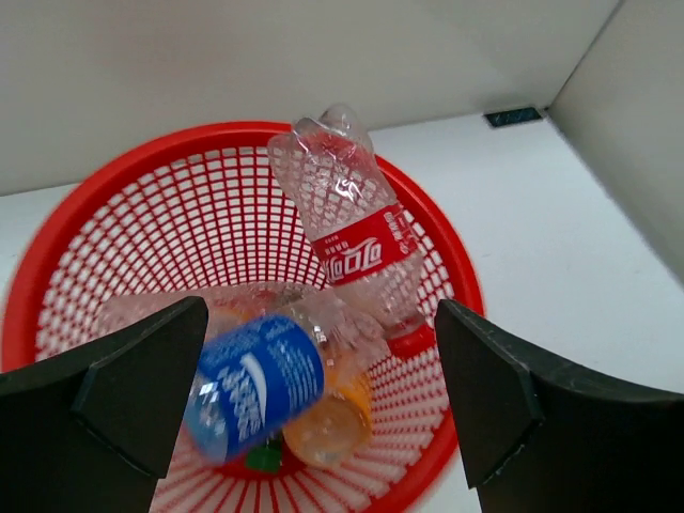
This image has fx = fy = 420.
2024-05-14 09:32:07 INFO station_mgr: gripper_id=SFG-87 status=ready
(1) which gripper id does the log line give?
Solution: The gripper id in the log is SFG-87.
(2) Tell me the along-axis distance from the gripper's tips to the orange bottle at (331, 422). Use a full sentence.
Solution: Along the tool axis, the orange bottle at (331, 422) sits beyond the tool tip by 19 mm.
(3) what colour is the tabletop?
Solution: white
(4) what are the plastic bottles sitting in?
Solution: The bottles are in a round red basket with mesh sides.
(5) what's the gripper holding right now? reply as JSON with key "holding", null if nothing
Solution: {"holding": null}
